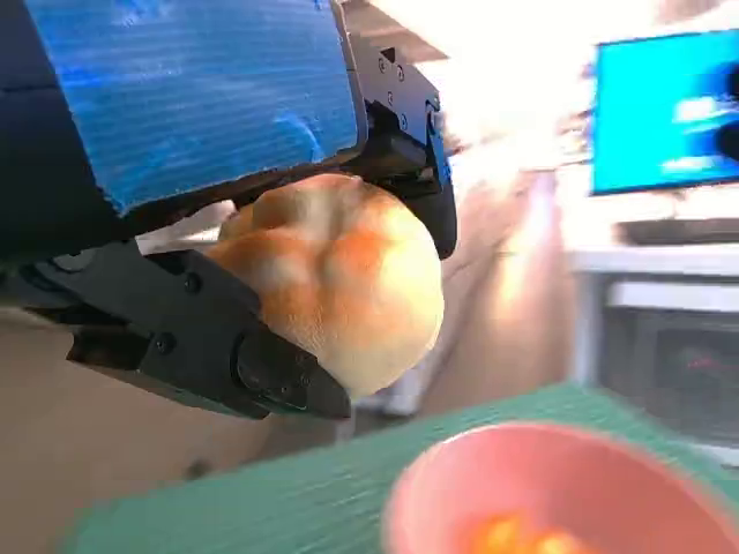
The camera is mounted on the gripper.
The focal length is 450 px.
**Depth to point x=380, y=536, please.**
approx. 14.6 inches

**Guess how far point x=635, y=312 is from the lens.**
approx. 46.0 inches

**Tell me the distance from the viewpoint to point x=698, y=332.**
approx. 45.6 inches

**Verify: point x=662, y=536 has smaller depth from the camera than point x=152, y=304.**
no

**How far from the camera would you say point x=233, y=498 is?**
approx. 16.6 inches

